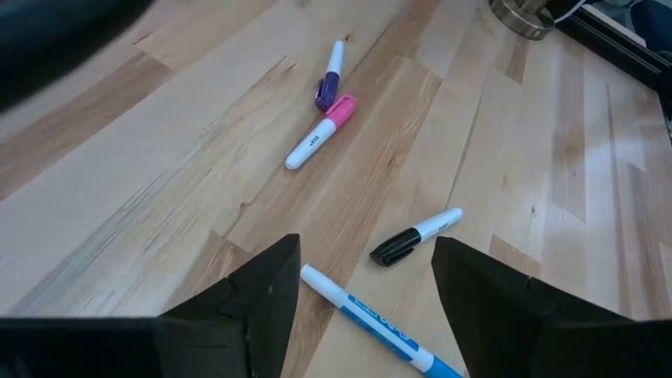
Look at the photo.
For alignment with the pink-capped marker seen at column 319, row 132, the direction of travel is left.
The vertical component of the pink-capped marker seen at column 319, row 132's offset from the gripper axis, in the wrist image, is 1.2 cm up.
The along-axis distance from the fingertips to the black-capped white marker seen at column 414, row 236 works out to 10.5 cm.
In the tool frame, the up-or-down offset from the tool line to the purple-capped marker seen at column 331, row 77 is 4.9 cm up.
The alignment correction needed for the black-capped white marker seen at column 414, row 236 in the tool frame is 4.0 cm to the right and 4.9 cm down.
